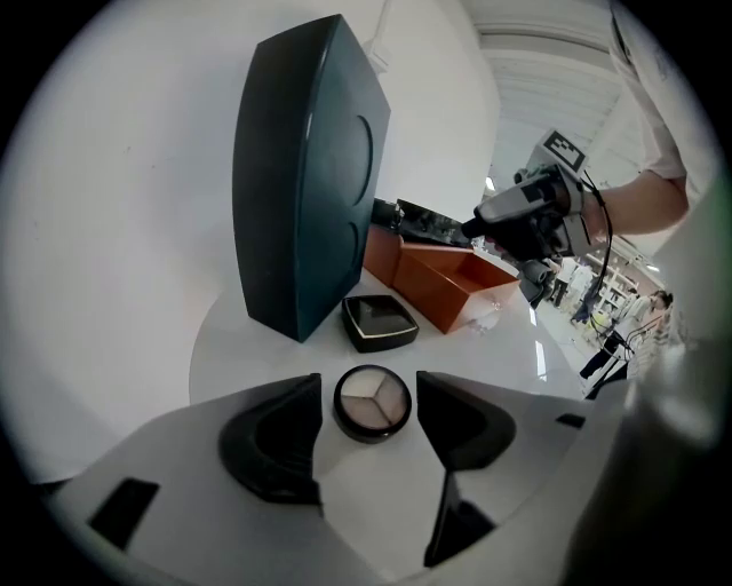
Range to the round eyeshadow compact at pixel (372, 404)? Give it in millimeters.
94 millimeters
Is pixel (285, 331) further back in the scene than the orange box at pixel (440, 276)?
no
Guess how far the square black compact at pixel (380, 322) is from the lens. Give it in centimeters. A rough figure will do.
16 centimeters
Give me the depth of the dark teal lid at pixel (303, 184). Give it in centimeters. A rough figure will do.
8 centimeters
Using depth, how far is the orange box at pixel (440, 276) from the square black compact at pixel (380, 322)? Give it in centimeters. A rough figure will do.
9 centimeters
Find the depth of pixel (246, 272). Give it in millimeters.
127 millimeters
